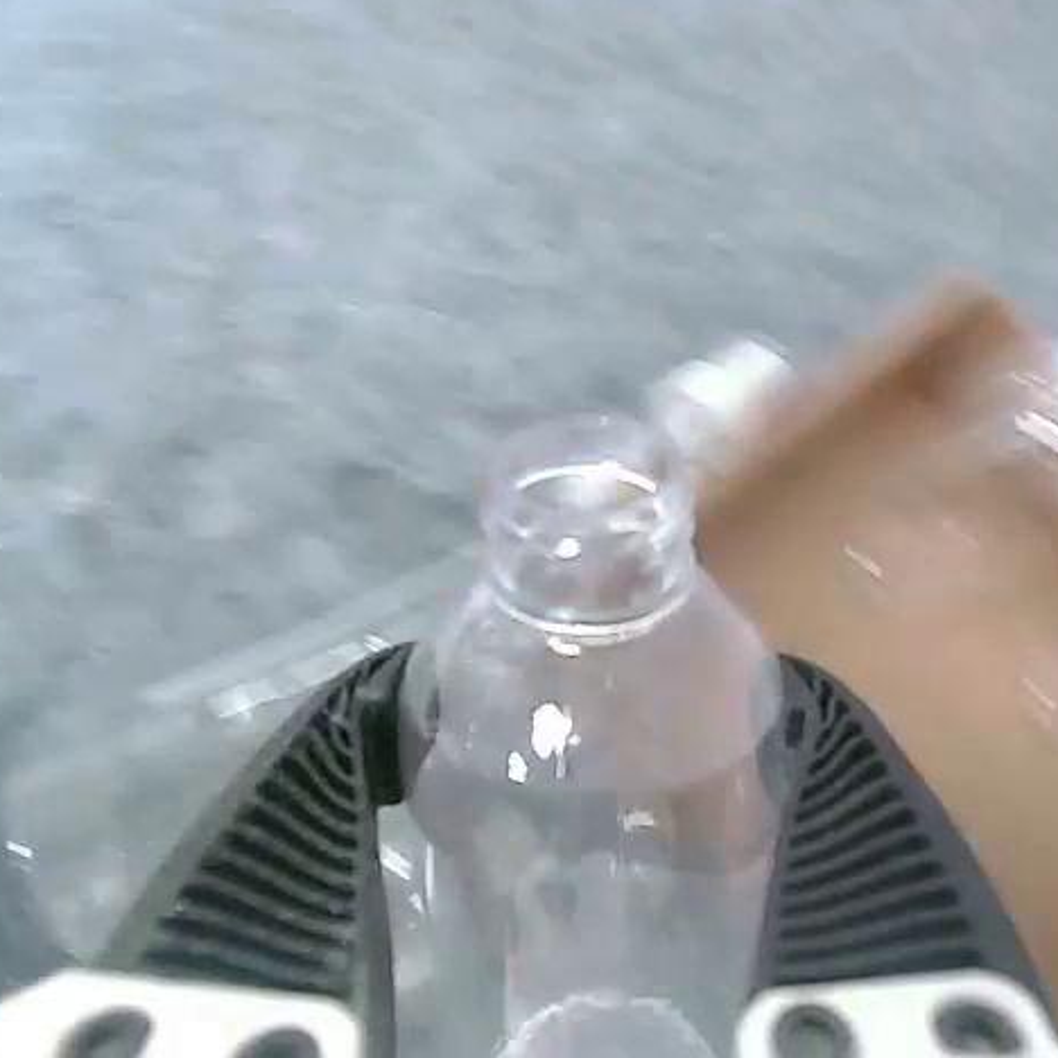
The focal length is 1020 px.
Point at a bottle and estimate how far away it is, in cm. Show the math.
Location: (595, 762)
Edge pixels: (412, 736), (778, 736)
Apparent span = 778 − 412 = 366 px
Actual span ≈ 4.4 cm
Depth = focal length × actual span ÷ apparent span = 1020 × 4.4 ÷ 366 = 12.3 cm
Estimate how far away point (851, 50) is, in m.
0.378
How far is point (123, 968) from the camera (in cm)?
8.1
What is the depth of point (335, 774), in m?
0.106
